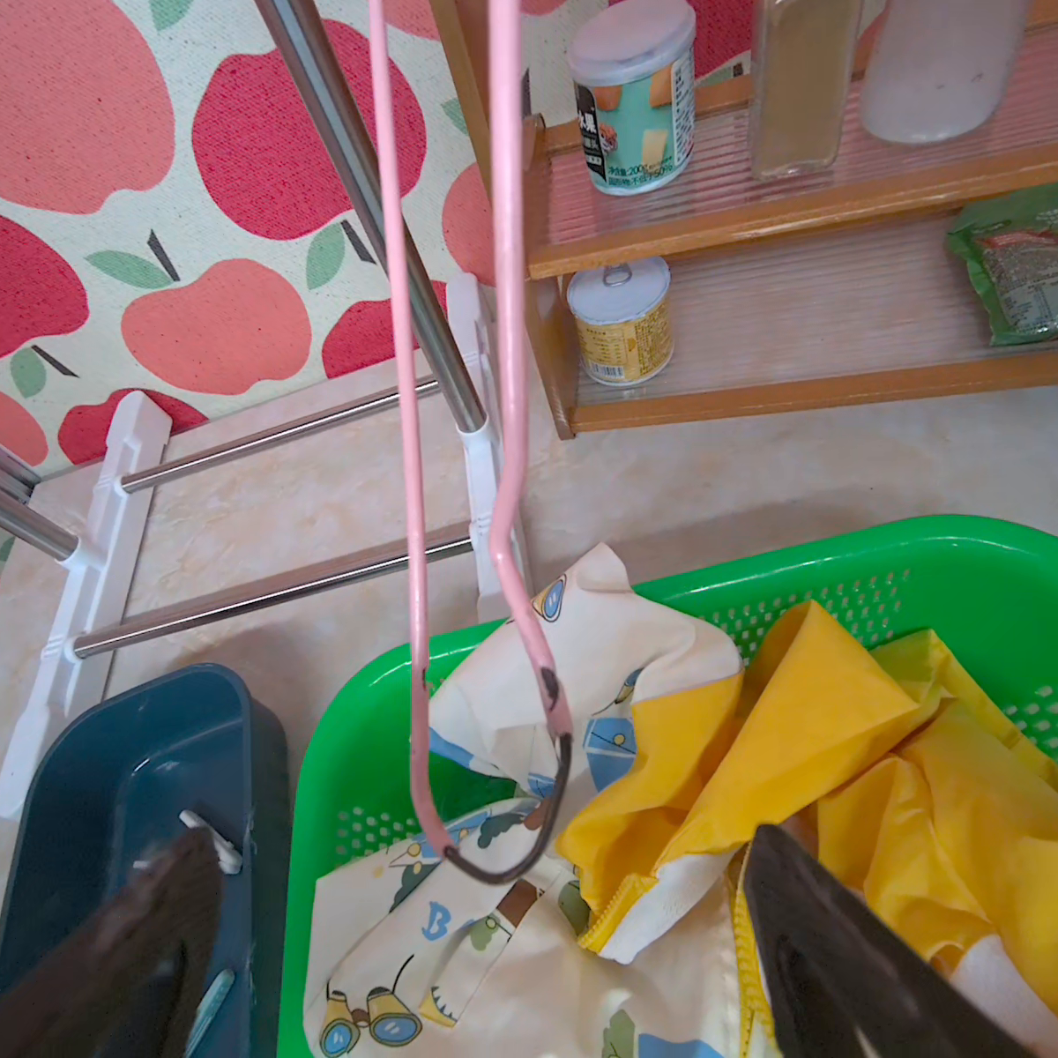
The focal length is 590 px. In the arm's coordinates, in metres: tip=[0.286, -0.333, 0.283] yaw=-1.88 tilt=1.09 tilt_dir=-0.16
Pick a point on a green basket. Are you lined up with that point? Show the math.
Green basket: at (1023, 552)
Where the gripper would land if it went straight down: (610, 912)
Gap right in the image ≈ 0.192 m
Gap up in the image ≈ 0.117 m
Image right, in the arm's axes = (cos(yaw), sin(yaw)) = (cos(-1.88), sin(-1.88)) = (-0.304, -0.953)
Image up, in the arm's axes = (-sin(yaw), cos(yaw)) = (0.953, -0.304)
Move = gap right * image right + gap up * image up = 0.192 * (-0.304, -0.953) + 0.117 * (0.953, -0.304) = (0.053, -0.219) m
Target = tip + move = (0.286, -0.333) + (0.053, -0.219) = (0.339, -0.552) m
Distance to move = sqrt(0.053^2 + (-0.219)^2) = 0.225 m
Lined up (within 0.02 m)? 0.225 >= 0.02, so no
